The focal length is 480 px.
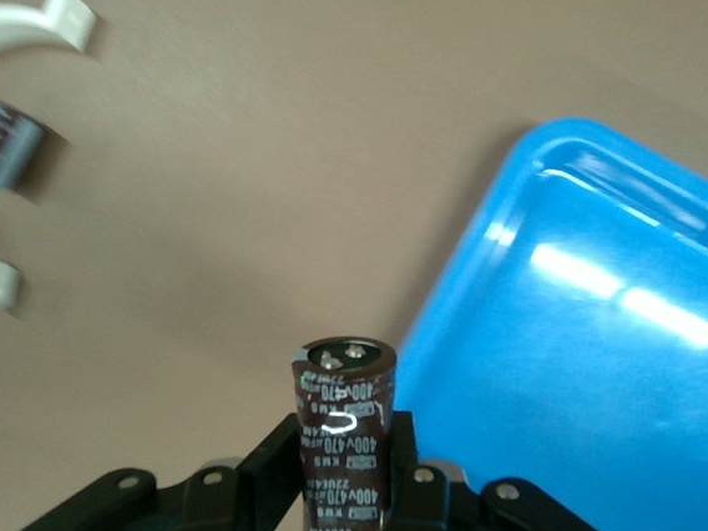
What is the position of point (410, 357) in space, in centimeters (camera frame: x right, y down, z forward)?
(3.2, 5.1, 26.9)

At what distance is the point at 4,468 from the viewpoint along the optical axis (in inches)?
13.07

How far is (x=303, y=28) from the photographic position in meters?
0.300

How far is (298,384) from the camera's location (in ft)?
0.428

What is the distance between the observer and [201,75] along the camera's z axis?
30.7 cm

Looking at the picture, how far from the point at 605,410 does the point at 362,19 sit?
0.284 metres

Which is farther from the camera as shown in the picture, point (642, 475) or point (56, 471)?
point (56, 471)

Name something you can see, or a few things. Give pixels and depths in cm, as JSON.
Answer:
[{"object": "dark brown capacitor", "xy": [344, 405], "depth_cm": 12.5}, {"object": "blue tray", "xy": [621, 379], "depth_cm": 28.7}]

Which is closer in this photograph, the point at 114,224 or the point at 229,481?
the point at 229,481

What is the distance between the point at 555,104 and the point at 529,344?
0.147 meters

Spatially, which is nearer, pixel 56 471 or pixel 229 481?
pixel 229 481

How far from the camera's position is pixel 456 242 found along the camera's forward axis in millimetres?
296

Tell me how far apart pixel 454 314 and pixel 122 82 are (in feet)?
0.827

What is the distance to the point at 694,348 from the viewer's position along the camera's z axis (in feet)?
0.927

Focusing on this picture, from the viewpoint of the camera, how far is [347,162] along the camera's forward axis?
301 mm

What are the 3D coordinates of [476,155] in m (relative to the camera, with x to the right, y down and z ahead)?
(0.075, -0.067, 0.293)

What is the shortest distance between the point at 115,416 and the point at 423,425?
0.202 meters

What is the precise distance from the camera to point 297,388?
131 mm
